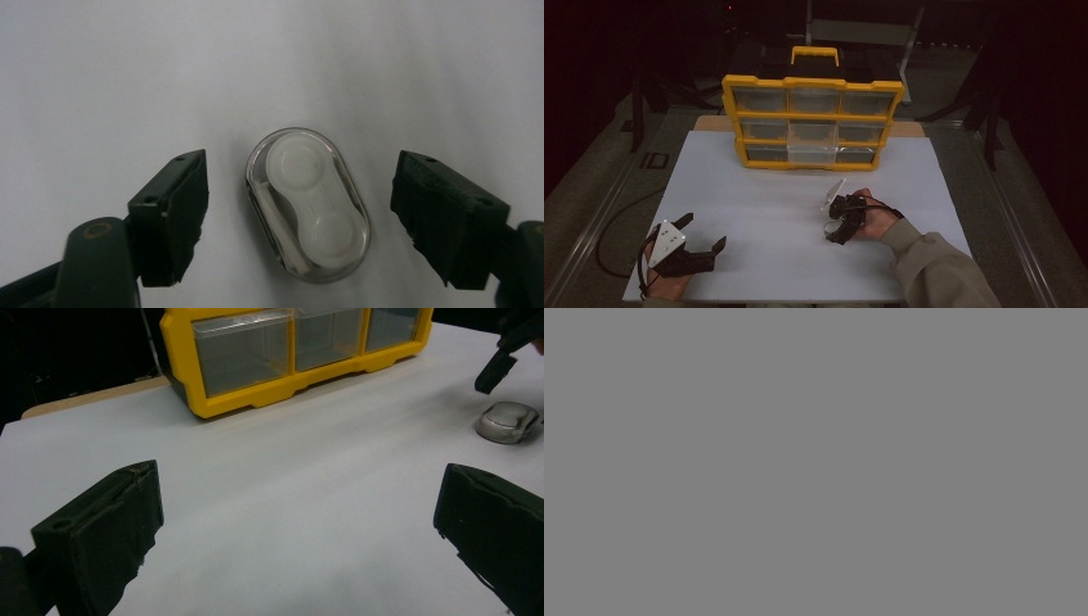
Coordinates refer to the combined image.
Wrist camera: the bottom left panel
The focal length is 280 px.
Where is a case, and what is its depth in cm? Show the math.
Pixel: (507, 422)
Edge pixels: (491, 406), (523, 437)
Size in the image = √((523 - 491)² + (437 - 406)²) = 45 px
Physical size ≈ 4.2 cm
Distance = focal length · physical size / size in the image = 280 · 4.2 / 45 = 26.1 cm
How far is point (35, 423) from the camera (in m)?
0.344
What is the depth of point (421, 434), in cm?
28.9
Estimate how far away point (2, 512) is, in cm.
23.1
